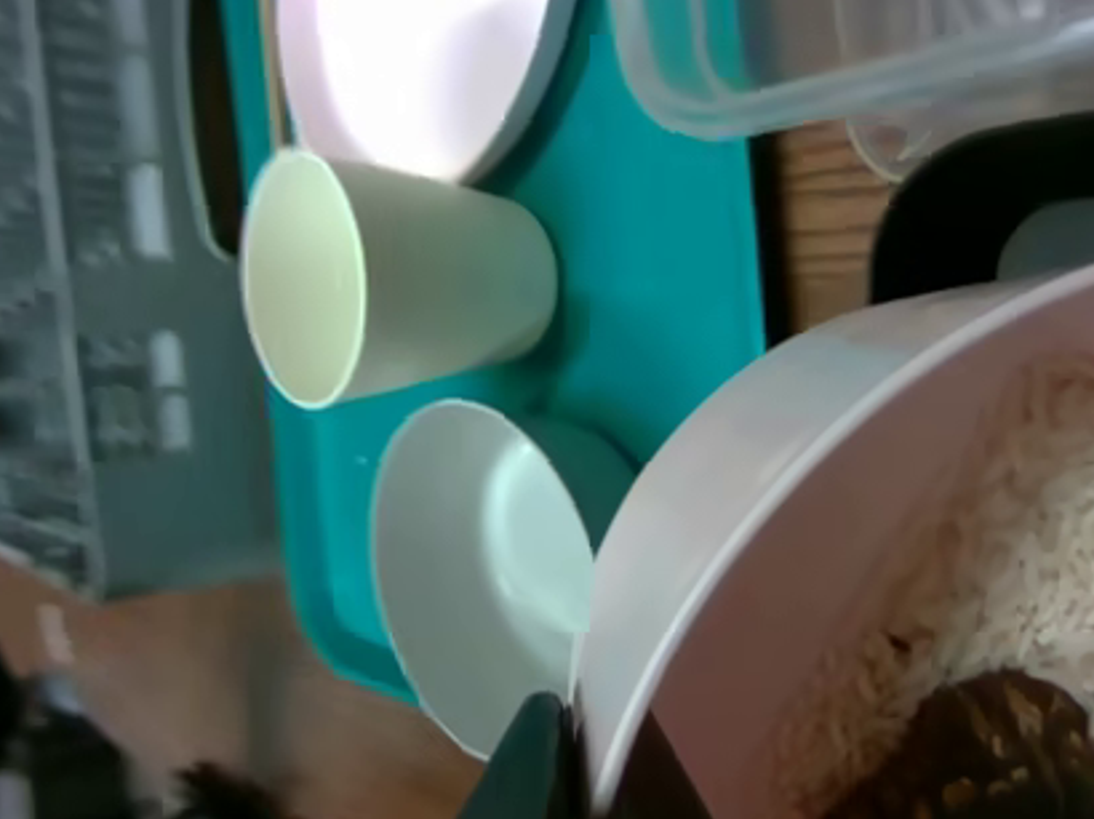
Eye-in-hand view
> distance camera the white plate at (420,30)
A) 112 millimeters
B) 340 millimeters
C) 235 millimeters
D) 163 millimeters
B
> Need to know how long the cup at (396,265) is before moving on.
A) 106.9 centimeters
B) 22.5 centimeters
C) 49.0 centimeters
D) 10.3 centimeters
D
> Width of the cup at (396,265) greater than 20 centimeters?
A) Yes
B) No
B
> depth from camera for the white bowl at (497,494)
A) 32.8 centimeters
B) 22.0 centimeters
A
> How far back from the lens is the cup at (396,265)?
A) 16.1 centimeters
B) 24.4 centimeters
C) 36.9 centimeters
B
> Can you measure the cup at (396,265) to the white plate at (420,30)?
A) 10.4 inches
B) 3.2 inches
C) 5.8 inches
C
